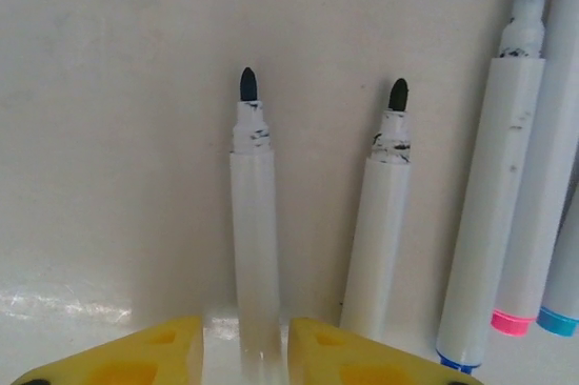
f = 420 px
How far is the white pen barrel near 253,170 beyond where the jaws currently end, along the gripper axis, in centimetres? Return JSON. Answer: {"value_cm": 1}
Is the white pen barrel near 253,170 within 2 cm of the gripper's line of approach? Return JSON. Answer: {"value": false}
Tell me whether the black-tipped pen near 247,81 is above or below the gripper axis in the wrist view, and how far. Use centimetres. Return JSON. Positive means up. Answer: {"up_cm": 5}
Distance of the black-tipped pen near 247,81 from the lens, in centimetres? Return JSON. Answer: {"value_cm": 8}
